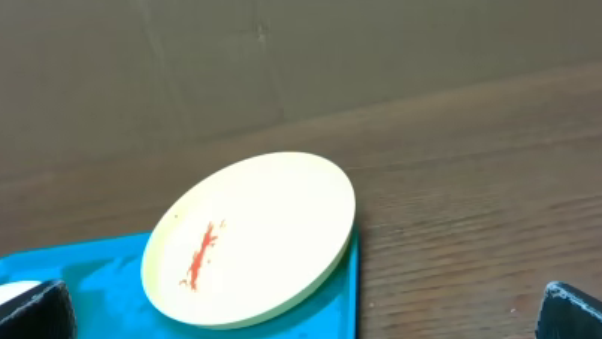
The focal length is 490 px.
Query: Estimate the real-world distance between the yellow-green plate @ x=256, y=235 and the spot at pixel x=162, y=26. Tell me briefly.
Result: Somewhere around 34.1 centimetres.
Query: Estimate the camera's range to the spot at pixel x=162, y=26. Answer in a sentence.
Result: The depth is 62.1 centimetres.
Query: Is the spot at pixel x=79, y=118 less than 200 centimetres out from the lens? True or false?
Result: True.
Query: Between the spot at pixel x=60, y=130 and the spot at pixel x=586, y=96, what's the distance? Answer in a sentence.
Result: I'd say 70.2 centimetres.
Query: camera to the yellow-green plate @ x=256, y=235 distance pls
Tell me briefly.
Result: About 43.1 centimetres from the camera.
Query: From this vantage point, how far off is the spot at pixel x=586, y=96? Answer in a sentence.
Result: The camera is 48.8 centimetres from the spot at pixel x=586, y=96.
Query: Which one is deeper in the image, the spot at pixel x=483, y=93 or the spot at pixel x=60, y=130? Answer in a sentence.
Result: I'd go with the spot at pixel x=60, y=130.
